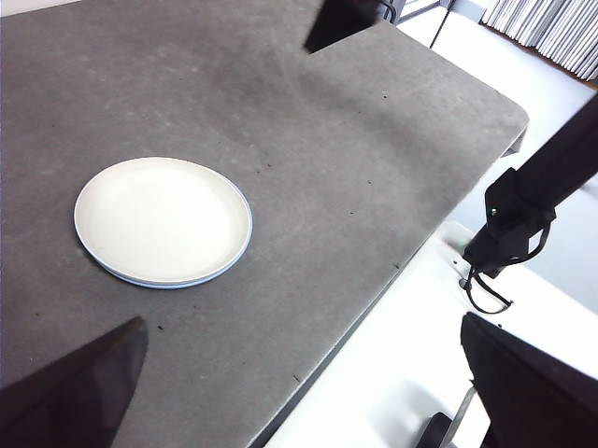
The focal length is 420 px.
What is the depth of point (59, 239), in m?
0.504
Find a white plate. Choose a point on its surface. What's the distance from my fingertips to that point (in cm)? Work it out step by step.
Where the fingertips would meet: pixel (309, 326), depth ~ 12.3 cm
White plate: pixel (160, 219), depth ~ 54.2 cm
Forward = object depth - fingertip depth = 54.2 - 12.3 = 41.9 cm
Right of the fingertips ~ -18.7 cm
Down from the fingertips ~ -3.6 cm
Straight-line distance = sqrt(forward**2 + right**2 + down**2) = sqrt(41.9**2 + (-18.7)**2 + (-3.6)**2) = 46.0 cm
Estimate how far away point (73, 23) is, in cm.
76.7
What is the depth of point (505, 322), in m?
0.575
